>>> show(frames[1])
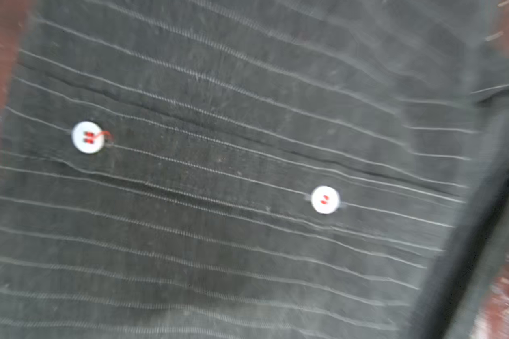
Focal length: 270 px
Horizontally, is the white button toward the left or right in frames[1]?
left
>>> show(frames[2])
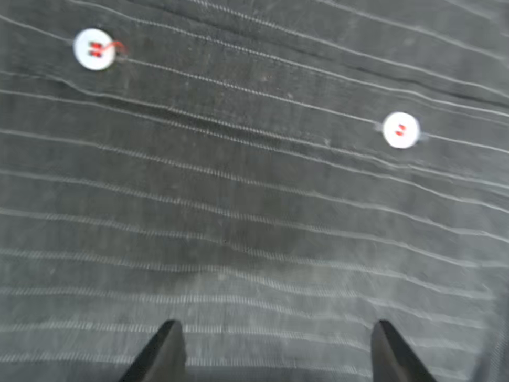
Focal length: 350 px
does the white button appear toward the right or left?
left
